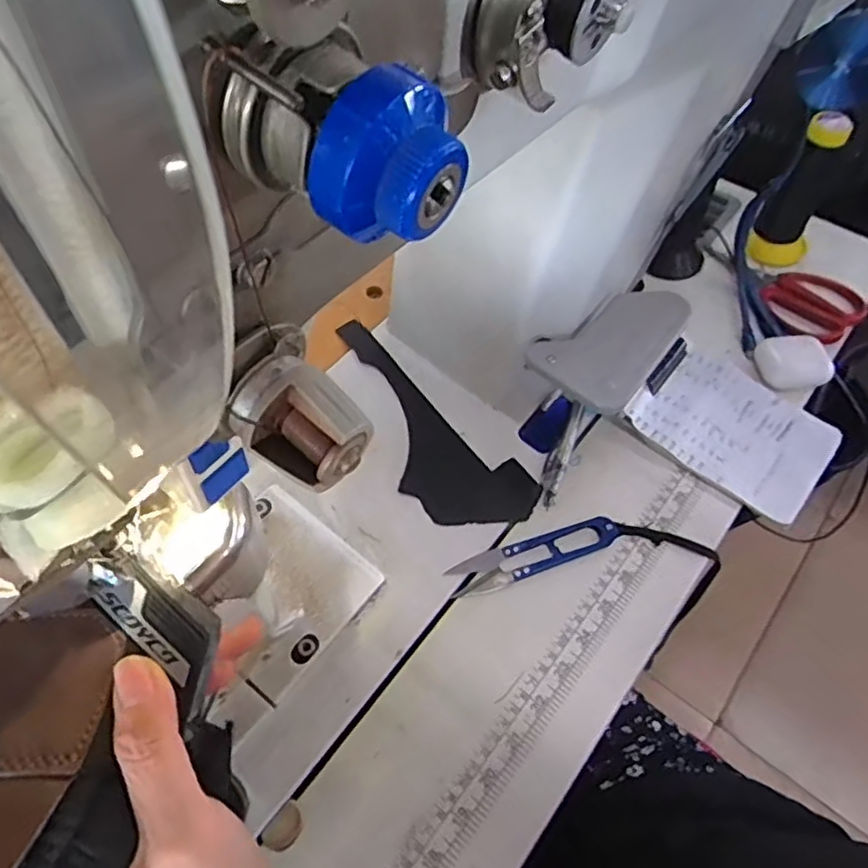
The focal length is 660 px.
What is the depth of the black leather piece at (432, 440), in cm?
48.7
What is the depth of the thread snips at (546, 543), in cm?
45.0
